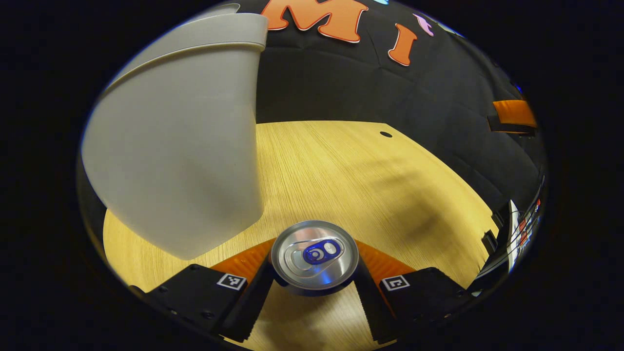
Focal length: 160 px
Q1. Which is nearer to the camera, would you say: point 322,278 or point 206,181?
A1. point 322,278

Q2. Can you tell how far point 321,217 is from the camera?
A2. 258 millimeters

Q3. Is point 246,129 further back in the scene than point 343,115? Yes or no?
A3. no

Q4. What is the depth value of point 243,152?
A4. 157 millimeters

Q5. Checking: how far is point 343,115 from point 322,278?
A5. 695 millimeters

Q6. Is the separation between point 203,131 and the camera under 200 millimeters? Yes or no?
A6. yes

